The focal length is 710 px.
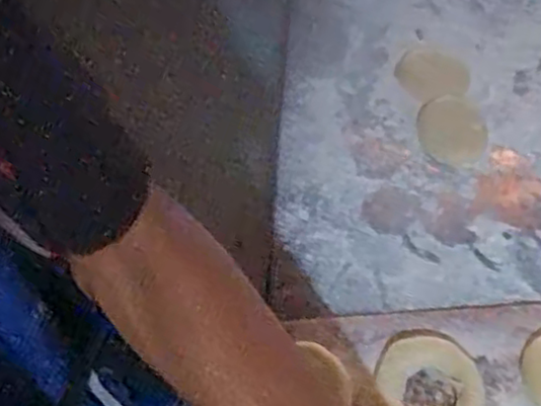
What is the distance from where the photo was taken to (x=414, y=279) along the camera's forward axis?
1.788 ft

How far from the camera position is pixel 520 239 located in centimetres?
55.0

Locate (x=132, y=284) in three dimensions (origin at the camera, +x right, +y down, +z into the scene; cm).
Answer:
(-7.4, 4.4, 38.4)

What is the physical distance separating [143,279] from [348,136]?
0.287 metres

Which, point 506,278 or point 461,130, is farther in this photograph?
point 461,130

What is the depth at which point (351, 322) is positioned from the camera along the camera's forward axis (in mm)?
523

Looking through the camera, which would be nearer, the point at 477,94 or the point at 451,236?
the point at 451,236

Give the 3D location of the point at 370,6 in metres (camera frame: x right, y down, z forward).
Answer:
(0.099, -0.193, 0.695)

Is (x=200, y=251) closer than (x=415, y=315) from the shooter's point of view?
Yes

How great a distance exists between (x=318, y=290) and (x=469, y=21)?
1.024ft

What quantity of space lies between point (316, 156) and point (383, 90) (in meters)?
0.091

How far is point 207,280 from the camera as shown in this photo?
0.391 metres

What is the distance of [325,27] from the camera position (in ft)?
2.249

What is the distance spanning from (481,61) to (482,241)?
187 mm

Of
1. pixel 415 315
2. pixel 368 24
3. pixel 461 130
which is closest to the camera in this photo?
pixel 415 315

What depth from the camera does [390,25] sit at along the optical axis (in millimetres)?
681

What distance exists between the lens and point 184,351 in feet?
1.283

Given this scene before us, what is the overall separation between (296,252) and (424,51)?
235 millimetres

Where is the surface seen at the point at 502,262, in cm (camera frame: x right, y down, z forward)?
(18.1, 4.6, 54.4)

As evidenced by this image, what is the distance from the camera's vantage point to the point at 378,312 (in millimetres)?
529

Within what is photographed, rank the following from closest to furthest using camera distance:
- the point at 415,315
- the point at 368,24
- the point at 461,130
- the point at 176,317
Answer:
the point at 176,317 → the point at 415,315 → the point at 461,130 → the point at 368,24

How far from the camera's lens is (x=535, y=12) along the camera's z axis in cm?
66.7

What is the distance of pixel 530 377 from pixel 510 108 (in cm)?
24.5
